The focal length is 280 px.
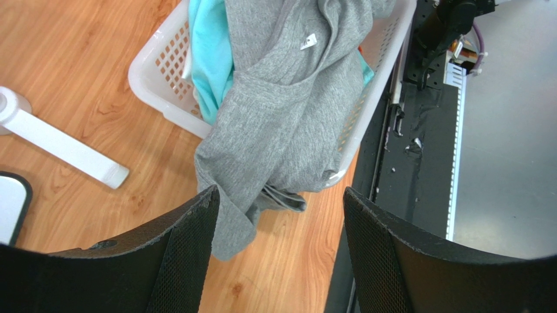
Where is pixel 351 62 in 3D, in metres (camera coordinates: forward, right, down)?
(0.329, 0.081, -0.113)

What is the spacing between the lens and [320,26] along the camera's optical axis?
0.307m

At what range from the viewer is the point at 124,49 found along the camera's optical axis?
0.424m

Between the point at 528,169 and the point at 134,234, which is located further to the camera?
the point at 528,169

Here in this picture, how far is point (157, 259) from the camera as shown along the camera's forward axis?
0.076m

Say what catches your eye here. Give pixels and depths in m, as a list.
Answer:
- grey t-shirt (281, 111): 0.255 m
- teal garment (209, 52): 0.327 m
- white perforated laundry basket (163, 65): 0.339 m

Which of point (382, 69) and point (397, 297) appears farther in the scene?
point (382, 69)

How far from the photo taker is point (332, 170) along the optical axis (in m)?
0.279

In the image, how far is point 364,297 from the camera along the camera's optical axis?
111 millimetres

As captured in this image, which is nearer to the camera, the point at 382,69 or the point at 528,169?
the point at 382,69

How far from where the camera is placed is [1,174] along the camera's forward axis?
0.312m

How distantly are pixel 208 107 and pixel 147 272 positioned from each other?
0.274 metres

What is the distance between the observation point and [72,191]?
1.167ft

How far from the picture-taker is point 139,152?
38.4 cm

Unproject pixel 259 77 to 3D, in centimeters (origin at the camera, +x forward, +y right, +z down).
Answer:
(26.3, -2.1, -7.6)

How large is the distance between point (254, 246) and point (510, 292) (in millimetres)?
349

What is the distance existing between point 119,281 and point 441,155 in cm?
49.3

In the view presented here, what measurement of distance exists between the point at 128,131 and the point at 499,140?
596mm
